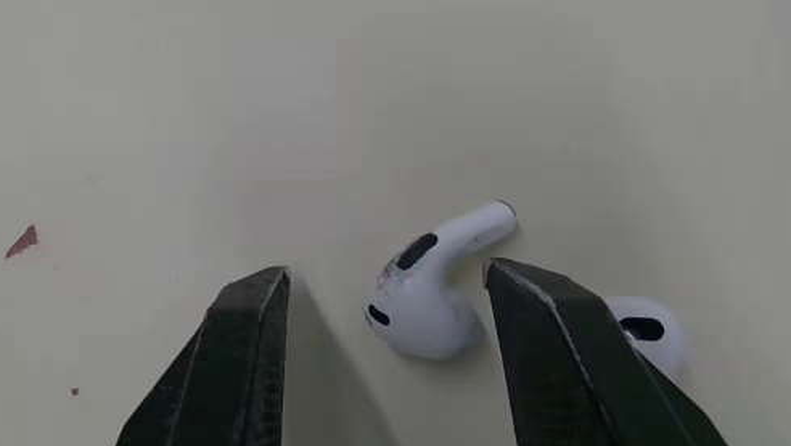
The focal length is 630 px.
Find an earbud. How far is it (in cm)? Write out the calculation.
Position in the image: (426, 319)
Edges: (413, 354), (457, 218)
Span in pixels = √((457 − 413)² + (354 − 218)²) = 143 px
Physical span ≈ 2.5 cm
Distance from the camera = focal length × physical span ÷ span in pixels = 630 × 2.5 ÷ 143 = 11.0 cm
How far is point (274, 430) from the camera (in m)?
0.080
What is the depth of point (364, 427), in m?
0.108
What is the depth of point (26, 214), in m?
0.116
